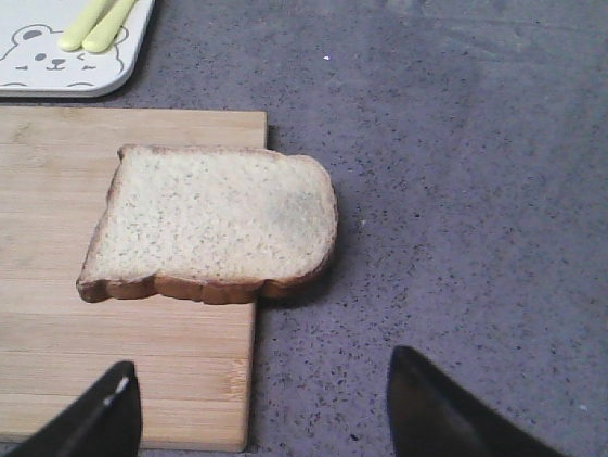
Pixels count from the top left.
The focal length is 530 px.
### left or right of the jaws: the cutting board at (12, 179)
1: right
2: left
2

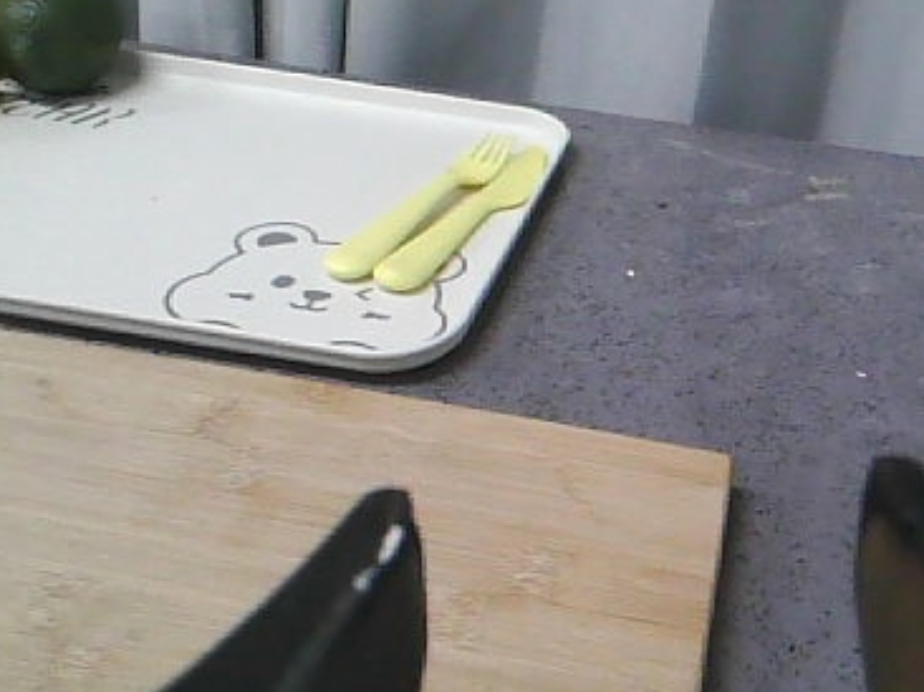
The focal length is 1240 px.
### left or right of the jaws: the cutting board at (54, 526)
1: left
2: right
1

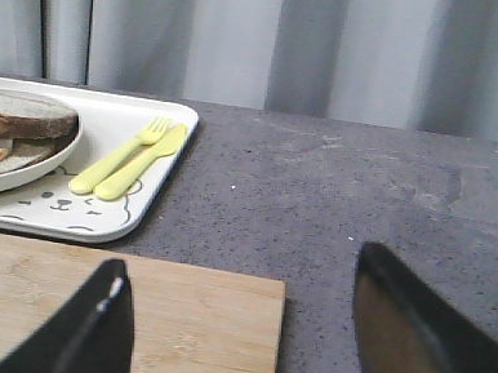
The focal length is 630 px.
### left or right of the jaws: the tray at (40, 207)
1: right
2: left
2

